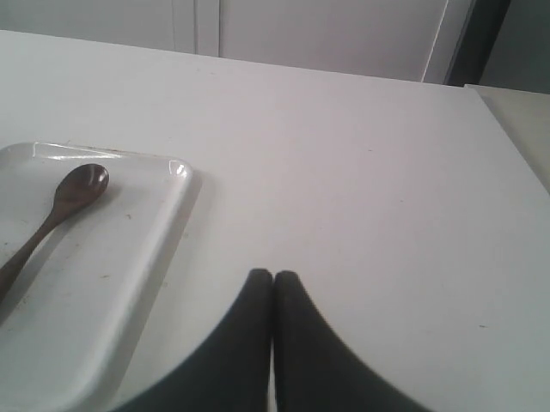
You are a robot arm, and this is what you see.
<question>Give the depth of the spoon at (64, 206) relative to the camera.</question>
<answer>~14.8 in</answer>
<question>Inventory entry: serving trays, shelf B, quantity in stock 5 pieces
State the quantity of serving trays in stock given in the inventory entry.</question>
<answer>5 pieces</answer>
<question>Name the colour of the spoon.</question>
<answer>The spoon is dark brown.</answer>
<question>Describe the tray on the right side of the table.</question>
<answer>The tray is on the left.</answer>
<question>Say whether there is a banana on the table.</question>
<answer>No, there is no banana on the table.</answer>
